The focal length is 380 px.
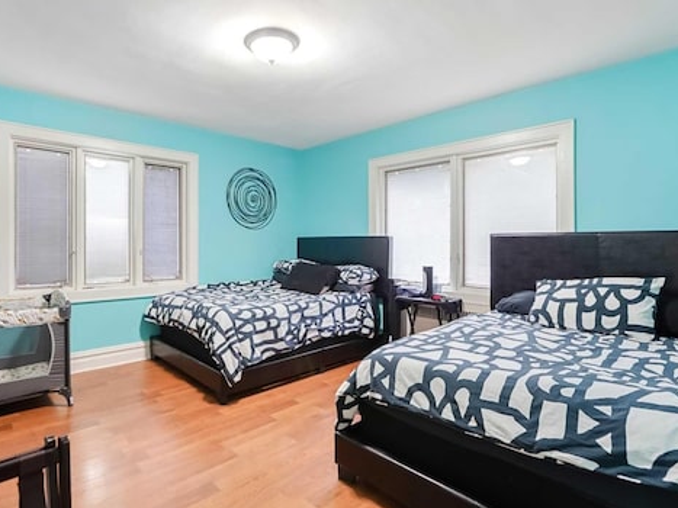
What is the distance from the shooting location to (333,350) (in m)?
3.58

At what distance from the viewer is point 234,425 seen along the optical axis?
8.05 feet

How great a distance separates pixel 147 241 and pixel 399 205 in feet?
9.00

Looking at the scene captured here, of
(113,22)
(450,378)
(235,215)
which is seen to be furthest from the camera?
(235,215)

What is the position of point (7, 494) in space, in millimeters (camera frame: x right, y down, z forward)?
(-1576, 1144, 1654)

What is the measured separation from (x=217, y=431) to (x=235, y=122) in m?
3.01

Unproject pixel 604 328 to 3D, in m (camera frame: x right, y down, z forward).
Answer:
(1.52, 0.43, 2.46)

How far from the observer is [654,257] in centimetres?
282

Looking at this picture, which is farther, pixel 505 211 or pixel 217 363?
pixel 505 211

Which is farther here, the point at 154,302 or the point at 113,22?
the point at 154,302

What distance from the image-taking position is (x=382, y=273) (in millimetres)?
4204

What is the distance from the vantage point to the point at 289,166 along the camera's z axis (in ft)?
16.8

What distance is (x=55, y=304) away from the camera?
2.69 metres

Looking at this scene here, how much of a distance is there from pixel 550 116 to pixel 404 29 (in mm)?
1615

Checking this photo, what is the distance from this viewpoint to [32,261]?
3.04m

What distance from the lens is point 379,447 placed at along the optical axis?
190 centimetres

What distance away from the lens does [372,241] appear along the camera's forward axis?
4312 mm

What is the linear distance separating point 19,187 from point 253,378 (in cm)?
257

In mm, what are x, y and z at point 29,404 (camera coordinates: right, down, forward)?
(-2287, 1111, 2579)

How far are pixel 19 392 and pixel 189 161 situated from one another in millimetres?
2586

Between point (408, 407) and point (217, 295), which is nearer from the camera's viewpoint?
point (408, 407)

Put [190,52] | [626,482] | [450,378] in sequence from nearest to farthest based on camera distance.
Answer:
[626,482]
[450,378]
[190,52]

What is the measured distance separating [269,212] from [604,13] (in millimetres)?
3550
